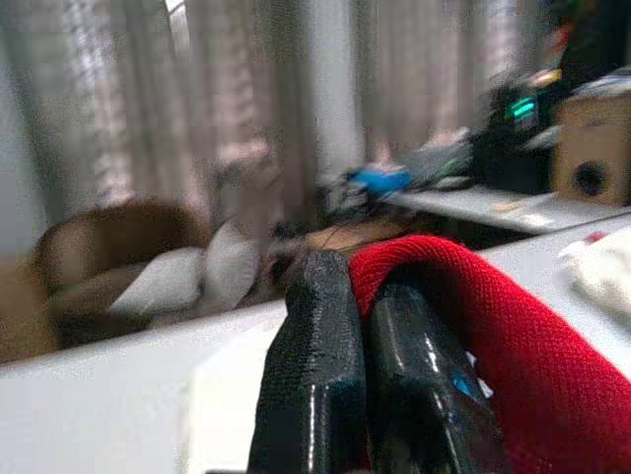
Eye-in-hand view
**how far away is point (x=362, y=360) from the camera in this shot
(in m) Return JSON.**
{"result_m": 0.062}

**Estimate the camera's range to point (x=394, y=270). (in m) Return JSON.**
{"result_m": 0.078}

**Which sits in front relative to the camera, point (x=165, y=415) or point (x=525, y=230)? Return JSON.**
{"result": "point (x=165, y=415)"}

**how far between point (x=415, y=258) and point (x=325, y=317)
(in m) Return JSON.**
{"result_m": 0.024}

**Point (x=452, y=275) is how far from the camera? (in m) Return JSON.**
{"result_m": 0.078}

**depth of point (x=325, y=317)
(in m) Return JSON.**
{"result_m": 0.066}

